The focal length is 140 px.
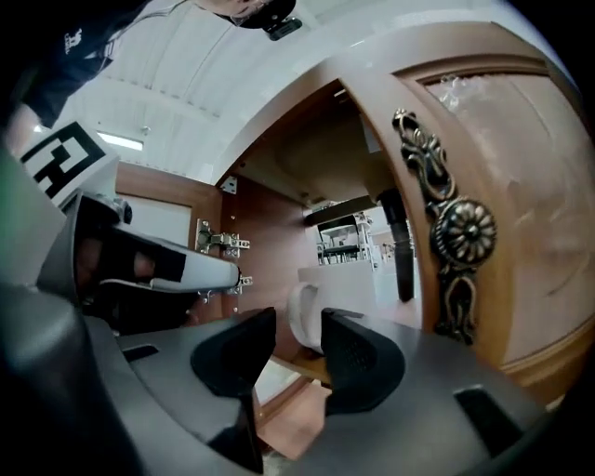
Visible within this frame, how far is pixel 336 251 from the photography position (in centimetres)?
150.5

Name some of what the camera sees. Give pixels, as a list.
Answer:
- mug [339,284]

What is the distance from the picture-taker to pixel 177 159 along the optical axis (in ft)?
7.096

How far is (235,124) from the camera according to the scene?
5.326 ft
